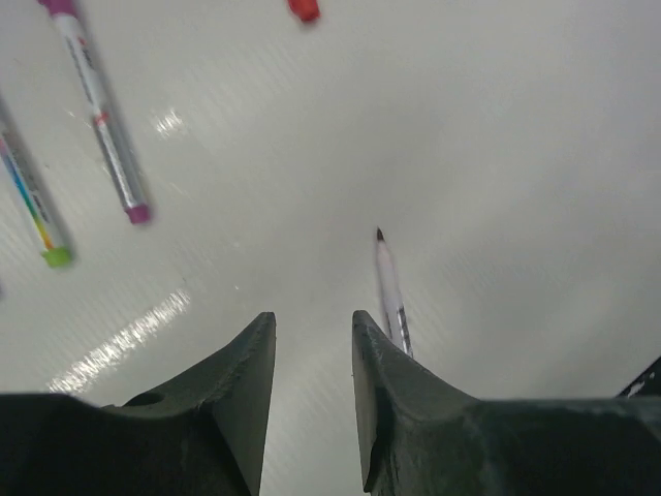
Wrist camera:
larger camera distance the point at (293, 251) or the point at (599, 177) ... The point at (599, 177).
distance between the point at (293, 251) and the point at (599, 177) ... 19.5 cm.
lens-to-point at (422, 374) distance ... 8.9 cm.
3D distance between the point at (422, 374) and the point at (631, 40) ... 28.0 cm.
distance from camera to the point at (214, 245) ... 20.6 cm.
